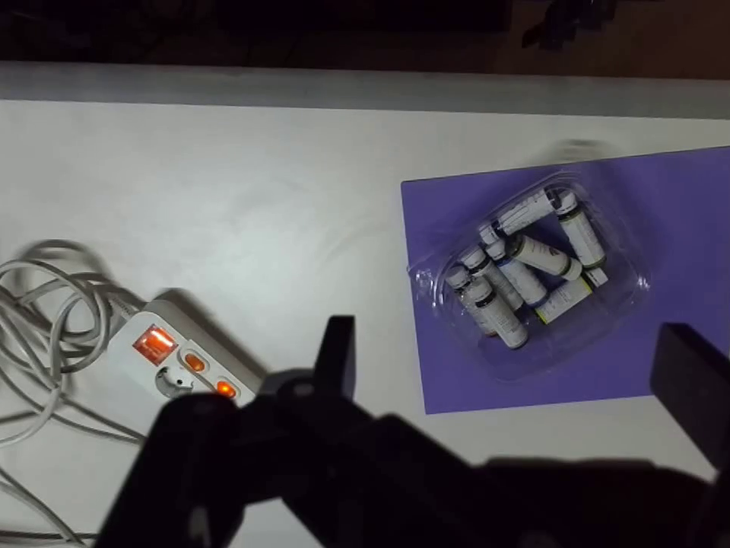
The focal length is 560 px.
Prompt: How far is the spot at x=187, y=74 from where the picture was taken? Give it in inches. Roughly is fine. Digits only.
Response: 21

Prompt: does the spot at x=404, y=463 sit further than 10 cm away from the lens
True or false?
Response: false

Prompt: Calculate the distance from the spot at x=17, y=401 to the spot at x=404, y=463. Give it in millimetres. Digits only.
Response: 698

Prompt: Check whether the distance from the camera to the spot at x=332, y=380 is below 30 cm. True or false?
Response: true

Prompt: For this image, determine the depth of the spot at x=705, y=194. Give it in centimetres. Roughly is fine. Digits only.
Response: 52

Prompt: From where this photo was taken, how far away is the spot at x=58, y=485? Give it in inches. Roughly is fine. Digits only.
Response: 27

